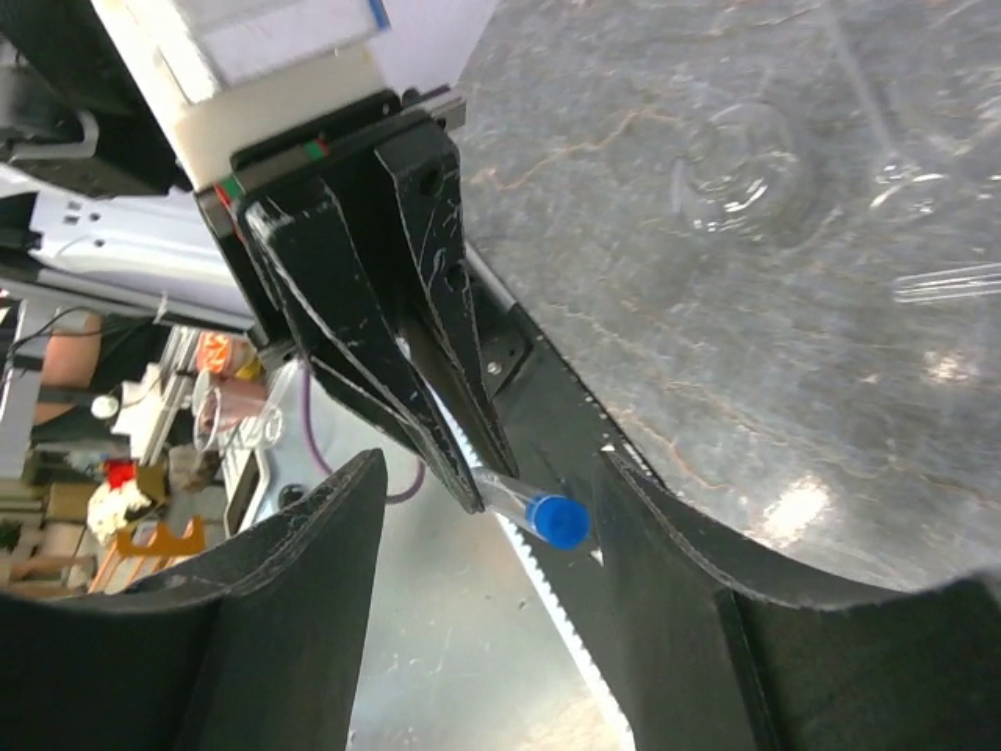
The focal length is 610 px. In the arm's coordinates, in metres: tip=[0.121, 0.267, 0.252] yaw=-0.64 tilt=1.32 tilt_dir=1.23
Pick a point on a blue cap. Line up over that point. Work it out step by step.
Blue cap: at (557, 517)
Spot straight below the gripper: (855, 518)
Gap right in the image ≈ 0.000 m
Gap up in the image ≈ -0.011 m
Image right, in the arm's axes = (cos(yaw), sin(yaw)) = (cos(-0.64), sin(-0.64)) = (0.802, -0.597)
Image up, in the arm's axes = (-sin(yaw), cos(yaw)) = (0.597, 0.802)
Move = gap right × image right + gap up × image up = 0.000 × (0.802, -0.597) + (-0.011) × (0.597, 0.802) = (-0.007, -0.009) m
New position = tip + move = (0.121, 0.267) + (-0.007, -0.009) = (0.114, 0.258) m
Distance to move = √((-0.007)² + (-0.009)²) = 0.011 m
Lined up already (within 0.02 m)? 0.011 < 0.02, so yes
